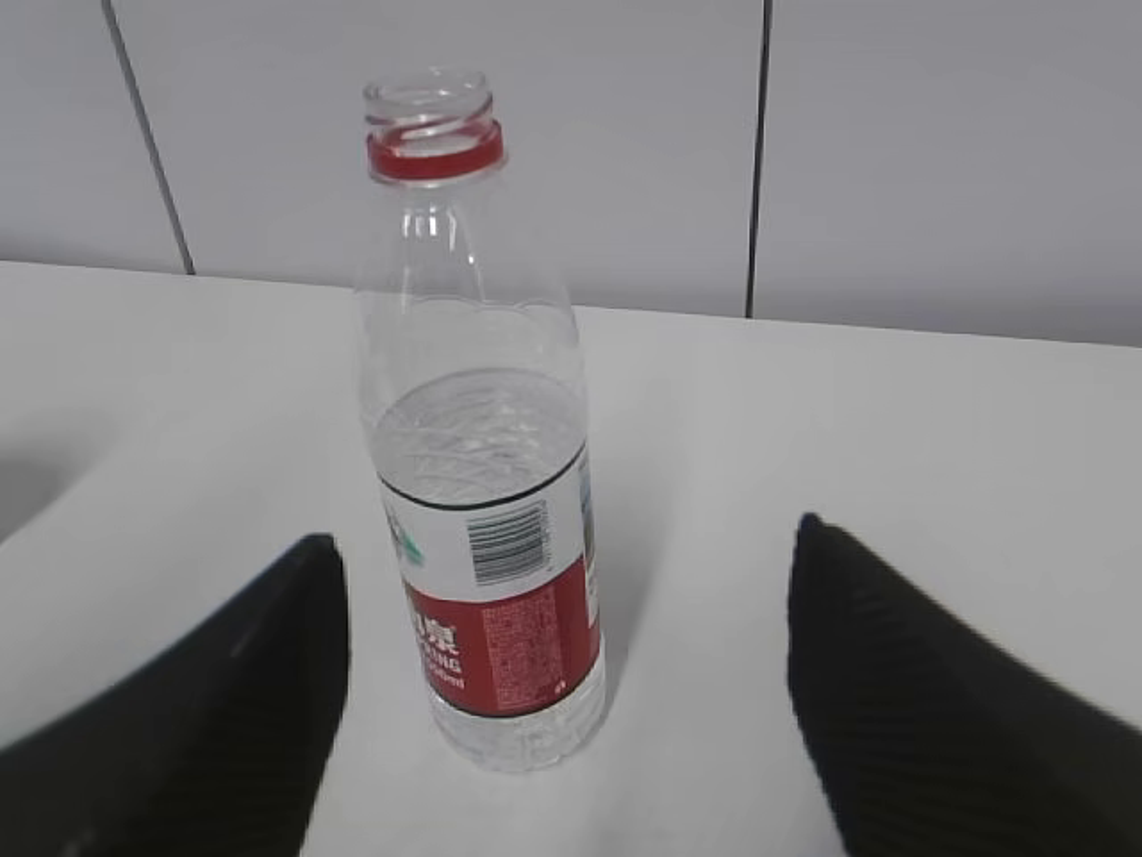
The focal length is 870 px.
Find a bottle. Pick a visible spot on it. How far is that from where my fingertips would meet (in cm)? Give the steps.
Where the fingertips would meet: at (567, 581), depth ≈ 12.1 cm
Bottle: at (473, 397), depth ≈ 22.3 cm
Ahead = object depth - fingertip depth = 22.3 - 12.1 = 10.2 cm
Right of the fingertips ≈ -2.5 cm
Down from the fingertips ≈ -2.6 cm
Total distance = √(ahead² + right² + down²) = √(10.2² + (-2.5)² + (-2.6)²) = 10.8 cm
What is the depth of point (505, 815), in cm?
29.0
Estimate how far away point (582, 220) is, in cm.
56.0
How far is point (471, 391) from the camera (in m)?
0.222
